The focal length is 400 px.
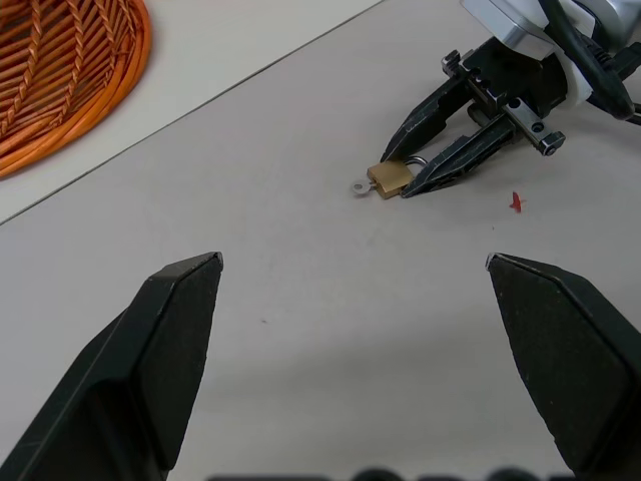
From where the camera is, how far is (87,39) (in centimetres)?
29.3

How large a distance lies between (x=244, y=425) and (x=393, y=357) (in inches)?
3.20

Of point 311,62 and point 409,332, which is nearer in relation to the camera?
point 409,332

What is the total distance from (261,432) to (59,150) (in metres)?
0.248

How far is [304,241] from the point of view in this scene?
0.798ft

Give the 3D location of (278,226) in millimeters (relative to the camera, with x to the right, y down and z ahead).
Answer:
(-26, -10, 249)

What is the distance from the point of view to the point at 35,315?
0.745 feet

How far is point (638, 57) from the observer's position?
0.204 m

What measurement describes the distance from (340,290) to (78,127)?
0.735 feet

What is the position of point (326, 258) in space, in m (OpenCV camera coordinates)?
(0.003, 0.009, 0.237)

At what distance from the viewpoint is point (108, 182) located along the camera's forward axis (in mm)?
272

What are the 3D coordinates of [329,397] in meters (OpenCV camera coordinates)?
(0.004, 0.077, 0.196)

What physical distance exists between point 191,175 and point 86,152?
0.085 meters

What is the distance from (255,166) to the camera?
0.274 meters

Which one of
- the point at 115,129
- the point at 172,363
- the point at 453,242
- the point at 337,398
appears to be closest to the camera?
the point at 172,363

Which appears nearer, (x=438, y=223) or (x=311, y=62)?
(x=438, y=223)

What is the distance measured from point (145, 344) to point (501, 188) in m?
0.246

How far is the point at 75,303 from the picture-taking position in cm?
23.0

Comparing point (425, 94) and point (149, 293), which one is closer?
point (149, 293)

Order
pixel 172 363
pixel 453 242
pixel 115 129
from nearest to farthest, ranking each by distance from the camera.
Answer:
pixel 172 363 → pixel 453 242 → pixel 115 129

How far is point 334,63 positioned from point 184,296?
300 millimetres

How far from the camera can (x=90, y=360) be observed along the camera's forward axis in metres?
0.061

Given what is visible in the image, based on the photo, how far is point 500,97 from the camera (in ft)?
0.754
